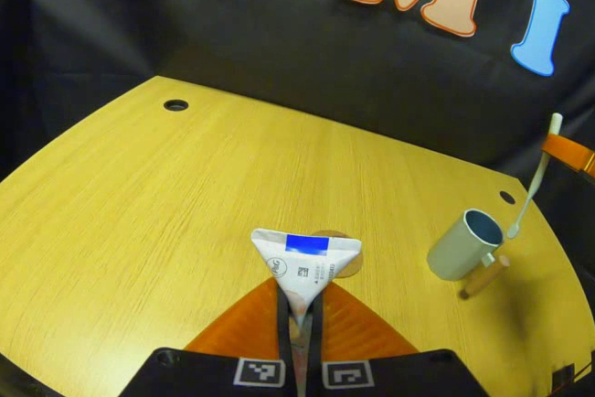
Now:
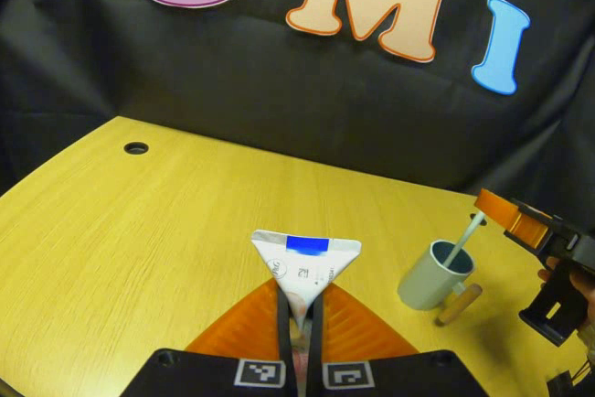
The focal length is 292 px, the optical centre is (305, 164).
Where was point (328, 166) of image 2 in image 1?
[365, 133]
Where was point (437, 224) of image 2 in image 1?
[470, 194]
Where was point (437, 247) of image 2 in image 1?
[470, 215]
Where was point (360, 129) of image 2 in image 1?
[399, 98]
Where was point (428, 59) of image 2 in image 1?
[469, 34]
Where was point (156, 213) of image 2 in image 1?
[196, 169]
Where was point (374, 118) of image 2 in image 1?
[413, 88]
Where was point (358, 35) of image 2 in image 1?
[401, 5]
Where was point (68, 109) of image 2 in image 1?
[105, 69]
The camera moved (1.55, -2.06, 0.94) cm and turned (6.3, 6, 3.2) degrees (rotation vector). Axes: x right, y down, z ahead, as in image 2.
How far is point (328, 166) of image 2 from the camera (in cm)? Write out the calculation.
Same point in image 1: (365, 133)
Lens distortion: small
Without the rotation = (365, 133) rotated by (-6.3, -6, -3.2) degrees = (333, 163)
Parallax in x = 333 − 328 = 5 px, too small to triangulate
Estimated depth ≈ 74.5 cm
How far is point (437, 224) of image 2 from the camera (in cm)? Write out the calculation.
Same point in image 1: (470, 194)
Lens distortion: too large to triangulate
Estimated depth ≈ 61.8 cm
